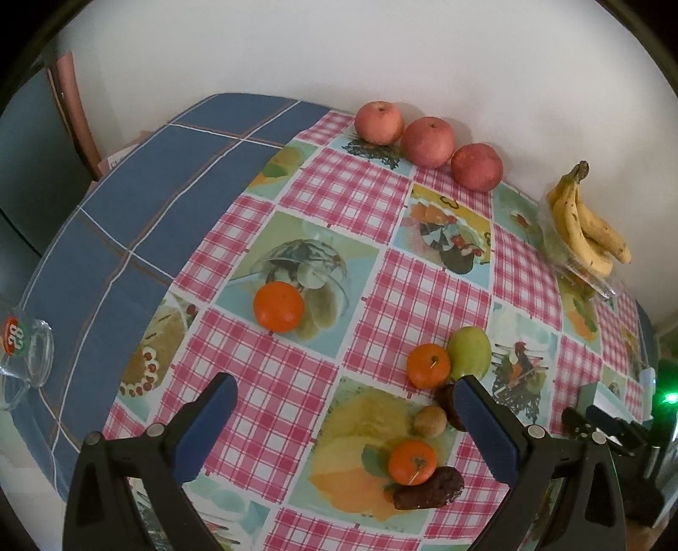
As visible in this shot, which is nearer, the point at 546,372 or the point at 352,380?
the point at 352,380

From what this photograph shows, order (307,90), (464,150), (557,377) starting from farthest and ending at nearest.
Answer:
(307,90) > (464,150) > (557,377)

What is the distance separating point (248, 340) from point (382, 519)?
18.2cm

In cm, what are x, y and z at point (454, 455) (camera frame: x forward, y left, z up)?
(17.7, -9.4, -13.4)

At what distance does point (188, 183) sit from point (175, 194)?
0.02 metres

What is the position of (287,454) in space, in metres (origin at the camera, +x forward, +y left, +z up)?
(0.163, 0.041, -0.115)

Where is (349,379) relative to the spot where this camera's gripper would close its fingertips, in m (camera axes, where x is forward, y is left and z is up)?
(0.064, -0.005, -0.028)

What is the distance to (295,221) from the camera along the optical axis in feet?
0.81

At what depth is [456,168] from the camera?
0.993 ft

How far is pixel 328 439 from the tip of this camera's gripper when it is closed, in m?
0.08

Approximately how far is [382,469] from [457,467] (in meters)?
0.07

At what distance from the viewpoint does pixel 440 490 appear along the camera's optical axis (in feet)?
0.46

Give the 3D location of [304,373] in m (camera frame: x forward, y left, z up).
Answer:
(0.192, 0.029, -0.057)

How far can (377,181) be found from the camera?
11.24 inches

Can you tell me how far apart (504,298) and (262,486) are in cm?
28.9

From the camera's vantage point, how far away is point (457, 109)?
0.30m

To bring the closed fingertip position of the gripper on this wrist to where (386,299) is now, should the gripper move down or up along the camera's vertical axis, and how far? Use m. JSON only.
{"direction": "up", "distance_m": 0.034}

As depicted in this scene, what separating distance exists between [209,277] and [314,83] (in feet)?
1.26

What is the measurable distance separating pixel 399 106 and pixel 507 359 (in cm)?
39.6

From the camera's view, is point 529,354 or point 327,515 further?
point 529,354

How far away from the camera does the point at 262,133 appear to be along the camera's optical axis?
12.28 inches

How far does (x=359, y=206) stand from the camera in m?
0.26

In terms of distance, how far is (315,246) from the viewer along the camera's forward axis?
0.783ft

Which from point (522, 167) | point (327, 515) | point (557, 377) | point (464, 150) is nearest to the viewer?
point (327, 515)

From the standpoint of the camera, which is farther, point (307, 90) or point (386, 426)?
point (307, 90)

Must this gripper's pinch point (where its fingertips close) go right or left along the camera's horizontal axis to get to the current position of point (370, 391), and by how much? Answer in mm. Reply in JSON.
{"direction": "right", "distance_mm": 22}

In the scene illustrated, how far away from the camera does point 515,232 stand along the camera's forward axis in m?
0.30
